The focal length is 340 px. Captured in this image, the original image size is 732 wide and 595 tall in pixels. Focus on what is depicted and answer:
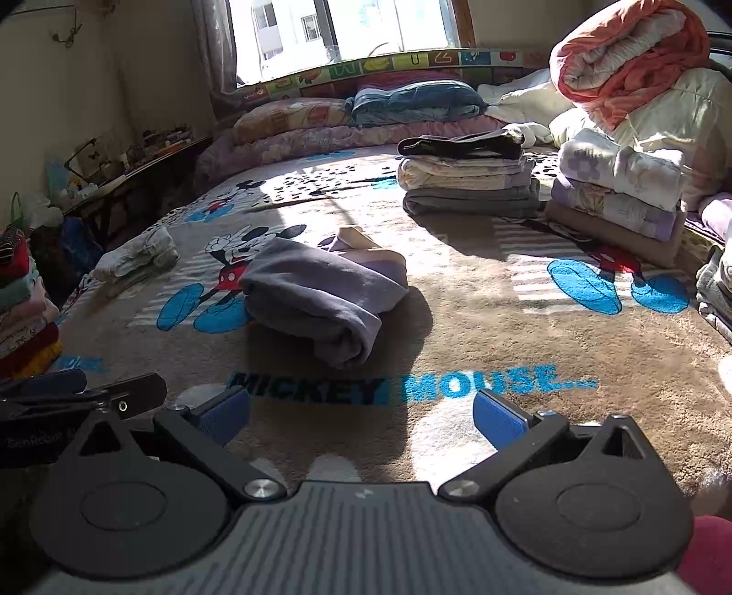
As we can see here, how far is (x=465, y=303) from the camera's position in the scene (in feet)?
1.269

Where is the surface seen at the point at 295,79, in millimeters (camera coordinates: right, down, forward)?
(-353, -1223, 1504)

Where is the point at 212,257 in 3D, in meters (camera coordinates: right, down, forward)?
(-0.300, -0.103, 0.640)

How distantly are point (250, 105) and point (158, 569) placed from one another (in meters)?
2.040

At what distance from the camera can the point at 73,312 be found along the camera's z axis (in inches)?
23.46

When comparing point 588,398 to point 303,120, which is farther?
point 303,120

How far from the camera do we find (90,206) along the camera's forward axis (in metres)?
1.170

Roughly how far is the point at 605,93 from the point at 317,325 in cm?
96.5

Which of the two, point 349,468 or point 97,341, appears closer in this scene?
point 349,468

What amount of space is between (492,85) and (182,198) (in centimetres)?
177.3

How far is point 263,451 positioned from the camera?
27.5 centimetres

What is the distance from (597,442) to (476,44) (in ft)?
6.423

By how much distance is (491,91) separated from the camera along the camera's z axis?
1.294 metres

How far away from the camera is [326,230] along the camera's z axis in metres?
0.618

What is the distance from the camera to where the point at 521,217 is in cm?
53.7

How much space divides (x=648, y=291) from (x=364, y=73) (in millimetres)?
1686

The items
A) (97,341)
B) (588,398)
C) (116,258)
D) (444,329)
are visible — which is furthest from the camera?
(116,258)

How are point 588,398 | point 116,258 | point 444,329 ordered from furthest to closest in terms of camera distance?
1. point 116,258
2. point 444,329
3. point 588,398

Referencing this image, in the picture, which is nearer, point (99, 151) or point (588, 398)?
point (588, 398)

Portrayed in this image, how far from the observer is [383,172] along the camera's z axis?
0.908 meters

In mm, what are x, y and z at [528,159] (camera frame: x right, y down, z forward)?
(308, -275, 530)

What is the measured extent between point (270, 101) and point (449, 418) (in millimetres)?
1887

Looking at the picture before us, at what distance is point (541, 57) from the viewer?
1240mm
